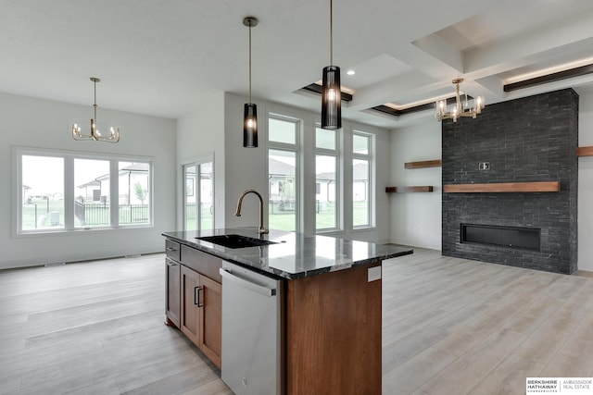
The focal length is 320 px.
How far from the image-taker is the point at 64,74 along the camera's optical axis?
14.6ft

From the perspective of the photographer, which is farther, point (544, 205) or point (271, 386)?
point (544, 205)

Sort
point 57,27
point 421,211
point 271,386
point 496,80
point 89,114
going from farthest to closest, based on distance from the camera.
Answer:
point 421,211 > point 89,114 > point 496,80 > point 57,27 > point 271,386

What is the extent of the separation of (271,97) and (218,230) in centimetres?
308

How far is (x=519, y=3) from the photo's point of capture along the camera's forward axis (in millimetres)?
3143

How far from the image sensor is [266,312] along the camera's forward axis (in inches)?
65.6

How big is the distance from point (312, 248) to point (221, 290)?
663 millimetres

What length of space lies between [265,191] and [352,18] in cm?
325

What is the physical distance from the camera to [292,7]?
9.52 feet

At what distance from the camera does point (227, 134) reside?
17.1ft

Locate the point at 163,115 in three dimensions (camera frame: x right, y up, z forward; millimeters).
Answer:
(-2767, 1716, 6641)

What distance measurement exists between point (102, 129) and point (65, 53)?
261 centimetres

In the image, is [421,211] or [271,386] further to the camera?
[421,211]

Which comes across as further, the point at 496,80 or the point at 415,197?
the point at 415,197

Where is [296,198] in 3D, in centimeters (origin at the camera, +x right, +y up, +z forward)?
(-1, -2, 636)

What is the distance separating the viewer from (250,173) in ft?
18.1

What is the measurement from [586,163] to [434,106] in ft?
8.61

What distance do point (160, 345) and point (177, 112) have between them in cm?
496

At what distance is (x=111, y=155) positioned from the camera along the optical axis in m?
6.27

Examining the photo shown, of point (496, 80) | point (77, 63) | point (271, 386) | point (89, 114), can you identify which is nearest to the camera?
point (271, 386)

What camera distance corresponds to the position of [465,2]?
280cm

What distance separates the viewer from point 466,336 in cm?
282

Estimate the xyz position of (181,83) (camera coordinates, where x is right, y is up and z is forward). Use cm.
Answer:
(-175, 173, 484)
